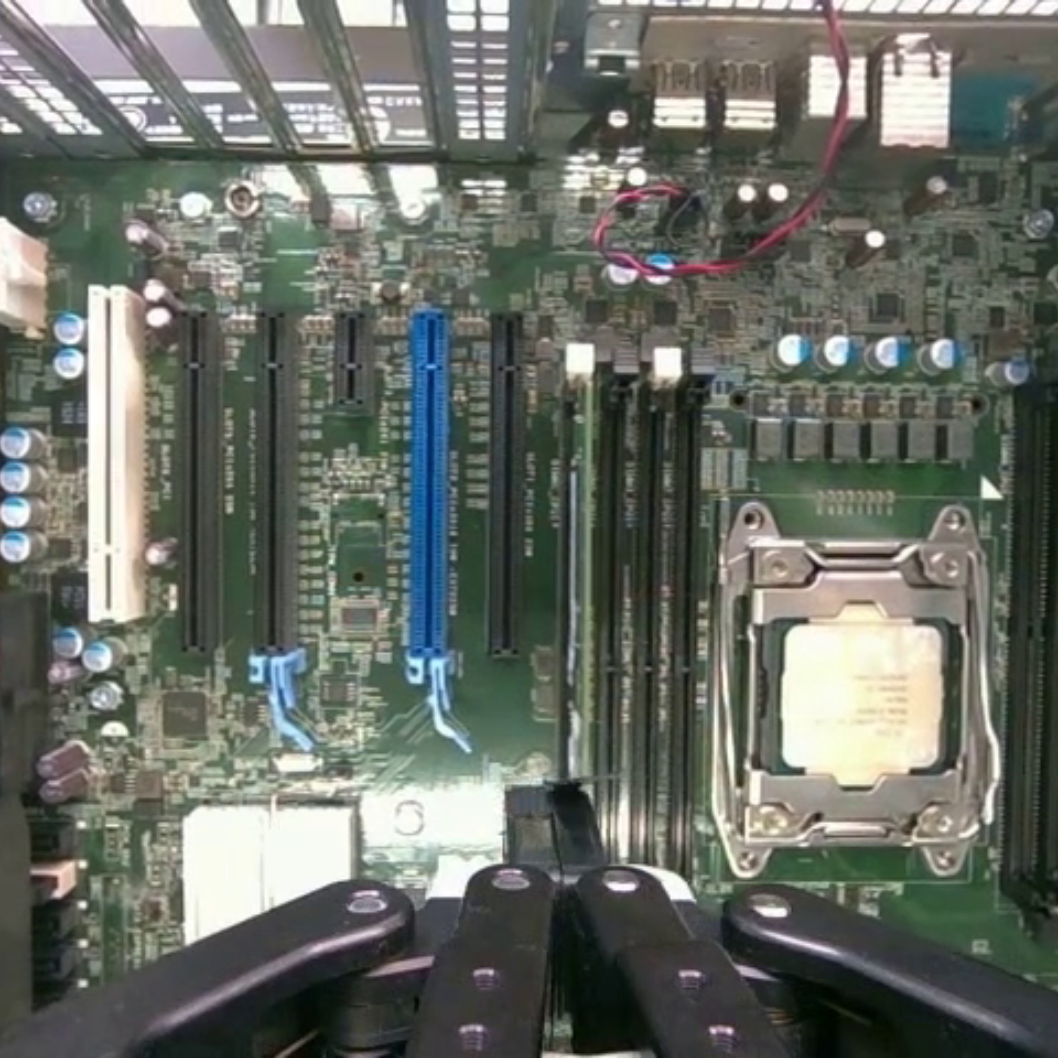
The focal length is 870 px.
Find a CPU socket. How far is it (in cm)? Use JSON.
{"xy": [851, 695], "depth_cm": 23.2}
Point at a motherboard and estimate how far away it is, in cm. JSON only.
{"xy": [426, 512], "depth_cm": 23.0}
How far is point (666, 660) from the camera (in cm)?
23.6
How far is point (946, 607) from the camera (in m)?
0.23
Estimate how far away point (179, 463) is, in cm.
23.3
